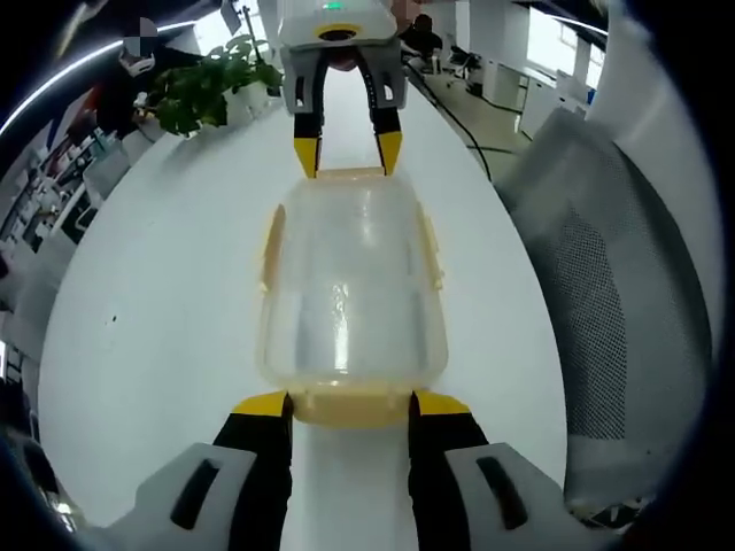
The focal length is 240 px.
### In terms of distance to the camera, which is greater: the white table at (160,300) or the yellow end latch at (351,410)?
the white table

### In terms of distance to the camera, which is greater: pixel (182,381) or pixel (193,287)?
pixel (193,287)

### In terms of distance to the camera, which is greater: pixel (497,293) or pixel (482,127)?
pixel (482,127)

